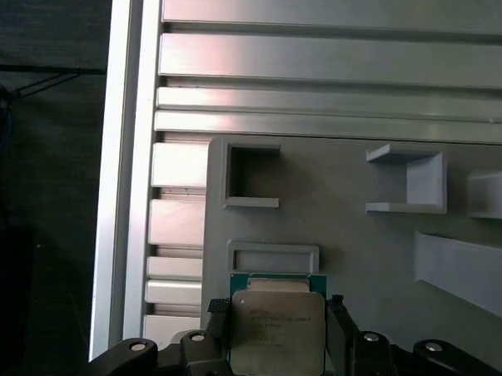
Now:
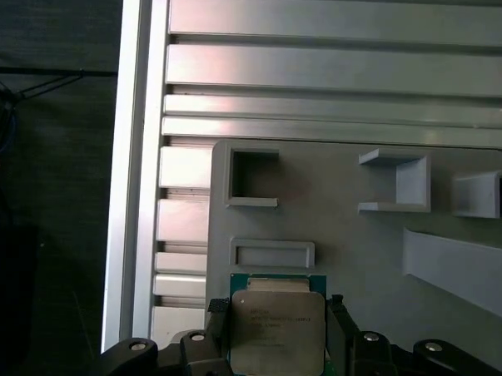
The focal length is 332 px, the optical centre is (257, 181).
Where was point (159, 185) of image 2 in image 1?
[151, 185]
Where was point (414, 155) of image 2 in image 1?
[428, 151]
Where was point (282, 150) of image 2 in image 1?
[284, 146]
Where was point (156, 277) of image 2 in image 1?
[148, 283]
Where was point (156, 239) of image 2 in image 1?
[148, 243]
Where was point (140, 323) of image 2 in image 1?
[130, 331]
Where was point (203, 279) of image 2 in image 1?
[198, 286]
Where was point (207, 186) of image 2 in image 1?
[203, 185]
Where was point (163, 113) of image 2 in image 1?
[156, 107]
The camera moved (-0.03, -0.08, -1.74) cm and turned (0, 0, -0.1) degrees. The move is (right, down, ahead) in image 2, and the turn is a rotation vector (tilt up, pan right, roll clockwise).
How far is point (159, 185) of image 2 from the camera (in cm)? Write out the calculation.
In image 1: (151, 185)
Lens distortion: small
With the camera's turn undone = (151, 185) rotated by (0, 0, 0.1) degrees = (151, 185)
Disparity in x = 151 − 159 = -8 px, too small to triangulate
Depth by eye ≈ 25.1 cm
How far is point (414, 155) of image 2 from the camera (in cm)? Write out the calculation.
In image 1: (428, 151)
Lens distortion: small
With the camera's turn undone = (428, 151) rotated by (0, 0, 0.1) degrees = (428, 151)
Disparity in x = 428 − 414 = 14 px
Pixels from centre = 428 − 257 = 171 px
Depth = (focal length × move right − pixels from centre × move ahead) / disparity = (332 × (-0.03) − 171 × (-1.74)) / 14 = (-9.96 − (-297.54)) / 14 = 287.58 / 14 = 20.5 cm
